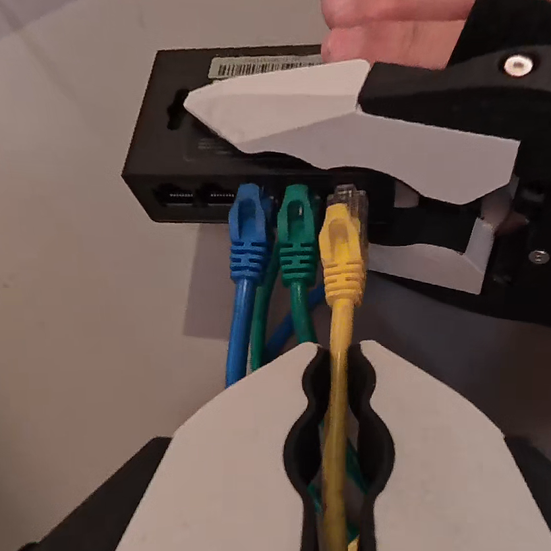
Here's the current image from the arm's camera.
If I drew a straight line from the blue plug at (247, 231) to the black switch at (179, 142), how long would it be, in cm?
3.5 centimetres
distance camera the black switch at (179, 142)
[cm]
18.2 centimetres
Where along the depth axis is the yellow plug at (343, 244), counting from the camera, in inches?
6.0 inches
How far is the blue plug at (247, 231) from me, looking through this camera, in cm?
17.1 centimetres
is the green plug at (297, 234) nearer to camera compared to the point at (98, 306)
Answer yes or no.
Yes
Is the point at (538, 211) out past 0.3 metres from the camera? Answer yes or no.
No
